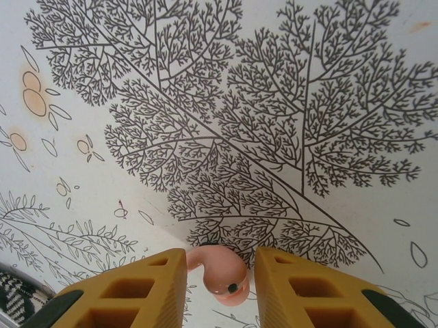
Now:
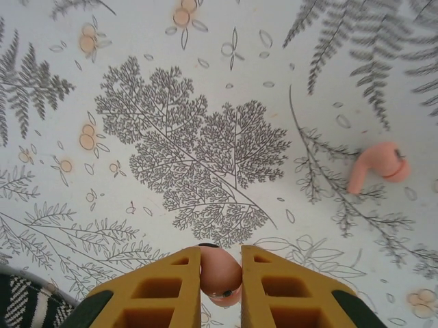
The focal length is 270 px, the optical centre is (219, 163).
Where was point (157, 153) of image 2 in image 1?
[148, 123]
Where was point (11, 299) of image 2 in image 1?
[8, 297]
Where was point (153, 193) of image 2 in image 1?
[151, 190]
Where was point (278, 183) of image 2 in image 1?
[402, 191]
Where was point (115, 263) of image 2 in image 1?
hidden
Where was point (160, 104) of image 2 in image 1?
[141, 20]
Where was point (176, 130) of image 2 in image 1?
[179, 77]
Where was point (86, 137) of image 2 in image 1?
[32, 93]
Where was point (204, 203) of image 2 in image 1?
[239, 214]
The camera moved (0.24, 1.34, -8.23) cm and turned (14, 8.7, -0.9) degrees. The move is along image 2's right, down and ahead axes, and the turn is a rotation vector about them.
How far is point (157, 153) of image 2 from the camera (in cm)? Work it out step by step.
Same point in image 1: (148, 123)
Lens distortion: small
Corrected for the turn = (148, 123) rotated by (-14, -8.7, 0.9) degrees = (103, 188)
Disparity in x = 103 − 157 = -54 px
Pixels from centre = 103 − 219 = -116 px
Depth = (focal length × move right − pixels from centre × move ahead) ÷ disparity = (270 × 0.24 − (-116) × (-8.23)) ÷ (-54) = (64.8 − 954.68) ÷ (-54) = -889.88 ÷ (-54) = 16.5 cm
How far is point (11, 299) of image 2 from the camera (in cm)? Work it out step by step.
Same point in image 1: (8, 297)
Lens distortion: small
Corrected for the turn = (8, 297) rotated by (-14, -8.7, 0.9) degrees = (-125, 422)
Disparity in x = -125 − 11 = -136 px
Pixels from centre = -125 − 219 = -344 px
Depth = (focal length × move right − pixels from centre × move ahead) ÷ disparity = (270 × 0.24 − (-344) × (-8.23)) ÷ (-136) = (64.8 − 2831.12) ÷ (-136) = -2766.32 ÷ (-136) = 20.3 cm
